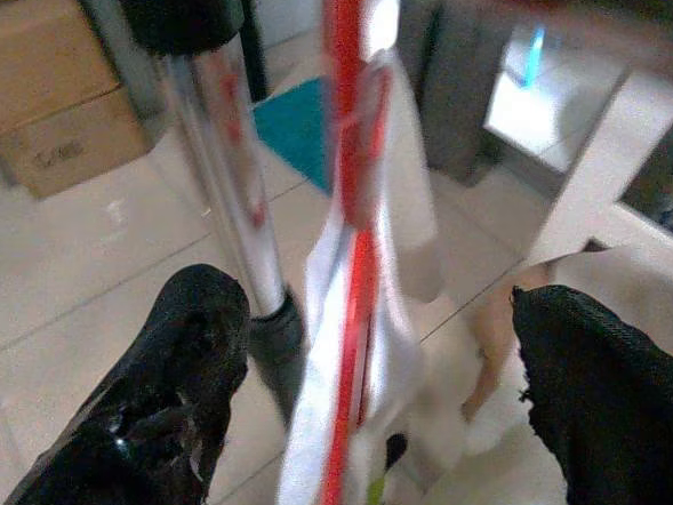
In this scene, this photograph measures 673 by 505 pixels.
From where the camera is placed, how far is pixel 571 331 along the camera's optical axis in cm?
7.9

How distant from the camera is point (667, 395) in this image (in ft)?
0.203

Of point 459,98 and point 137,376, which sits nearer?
point 137,376

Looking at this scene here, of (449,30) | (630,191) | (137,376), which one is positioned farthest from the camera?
(449,30)

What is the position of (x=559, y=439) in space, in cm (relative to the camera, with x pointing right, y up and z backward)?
(3.9, -3.3, -8.0)

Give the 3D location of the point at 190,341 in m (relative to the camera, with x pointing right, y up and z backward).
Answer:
(-0.023, -0.014, -0.073)

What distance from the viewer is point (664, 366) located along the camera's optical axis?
6.5 cm

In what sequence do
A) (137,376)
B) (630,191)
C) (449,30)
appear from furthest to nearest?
(449,30) → (630,191) → (137,376)

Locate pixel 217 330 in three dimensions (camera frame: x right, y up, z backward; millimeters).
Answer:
(-20, -13, -79)

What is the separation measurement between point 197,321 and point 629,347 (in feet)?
0.224

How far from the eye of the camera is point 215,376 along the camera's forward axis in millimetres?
75

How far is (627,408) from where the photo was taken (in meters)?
0.066

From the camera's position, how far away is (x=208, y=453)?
0.244ft

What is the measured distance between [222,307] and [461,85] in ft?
3.091

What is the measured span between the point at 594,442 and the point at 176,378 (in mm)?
65

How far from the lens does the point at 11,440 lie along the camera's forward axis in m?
0.866

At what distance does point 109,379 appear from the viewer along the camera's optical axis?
65 mm

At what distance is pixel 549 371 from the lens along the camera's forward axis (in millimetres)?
84

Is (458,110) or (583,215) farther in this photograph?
(458,110)

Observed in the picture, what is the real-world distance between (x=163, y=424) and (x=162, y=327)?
0.053 ft

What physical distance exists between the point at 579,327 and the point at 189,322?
6.5cm

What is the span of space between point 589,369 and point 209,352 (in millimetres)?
62

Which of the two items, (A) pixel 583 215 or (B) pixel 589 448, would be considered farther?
(A) pixel 583 215
